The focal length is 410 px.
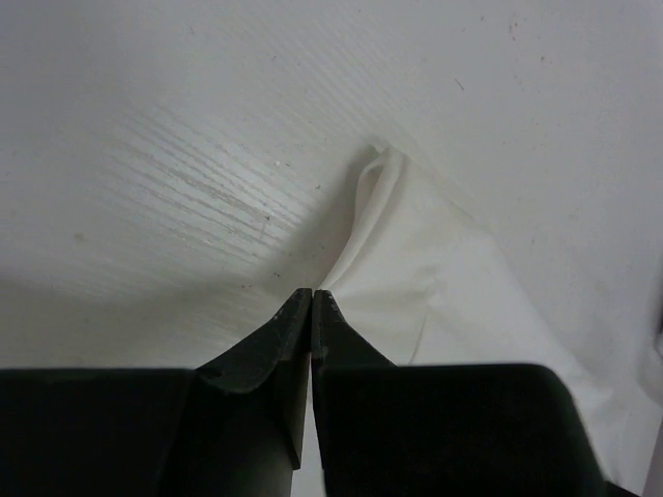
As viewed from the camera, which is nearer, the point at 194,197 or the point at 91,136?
the point at 91,136

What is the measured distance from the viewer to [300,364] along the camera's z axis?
0.11 metres

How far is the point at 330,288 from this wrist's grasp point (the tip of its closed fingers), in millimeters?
36

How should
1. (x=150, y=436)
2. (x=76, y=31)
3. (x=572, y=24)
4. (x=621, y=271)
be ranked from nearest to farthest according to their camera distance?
(x=150, y=436) < (x=76, y=31) < (x=572, y=24) < (x=621, y=271)

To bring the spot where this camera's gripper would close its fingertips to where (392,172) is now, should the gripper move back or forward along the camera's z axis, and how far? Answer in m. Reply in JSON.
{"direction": "forward", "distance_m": 0.045}

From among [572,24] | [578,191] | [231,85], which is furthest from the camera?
[578,191]

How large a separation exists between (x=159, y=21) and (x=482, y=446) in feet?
0.50

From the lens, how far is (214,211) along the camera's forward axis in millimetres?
153

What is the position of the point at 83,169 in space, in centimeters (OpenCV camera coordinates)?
(-7.5, -2.7, 12.5)

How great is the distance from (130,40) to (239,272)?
88 millimetres

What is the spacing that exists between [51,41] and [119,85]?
0.065ft

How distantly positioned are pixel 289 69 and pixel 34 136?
94 millimetres

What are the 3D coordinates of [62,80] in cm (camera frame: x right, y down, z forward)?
(-7.8, -5.2, 12.0)

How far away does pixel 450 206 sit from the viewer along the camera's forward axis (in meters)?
0.23

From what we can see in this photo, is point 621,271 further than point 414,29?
Yes

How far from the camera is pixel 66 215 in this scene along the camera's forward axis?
12.4cm

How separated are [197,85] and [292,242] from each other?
2.81 inches

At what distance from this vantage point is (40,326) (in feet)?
0.41

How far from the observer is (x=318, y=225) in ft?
0.60

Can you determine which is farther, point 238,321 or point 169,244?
point 238,321

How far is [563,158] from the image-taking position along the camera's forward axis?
0.32 m

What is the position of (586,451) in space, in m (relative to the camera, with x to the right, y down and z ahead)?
(0.020, 0.015, 0.030)

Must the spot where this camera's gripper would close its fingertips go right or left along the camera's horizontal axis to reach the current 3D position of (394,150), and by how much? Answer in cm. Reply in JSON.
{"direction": "right", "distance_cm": 4.0}

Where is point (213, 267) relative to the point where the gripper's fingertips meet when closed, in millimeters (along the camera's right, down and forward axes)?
(-38, -11, 6)

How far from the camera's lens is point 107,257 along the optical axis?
5.22 inches

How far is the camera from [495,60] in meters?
0.25

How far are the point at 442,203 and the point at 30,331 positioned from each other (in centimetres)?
19.0
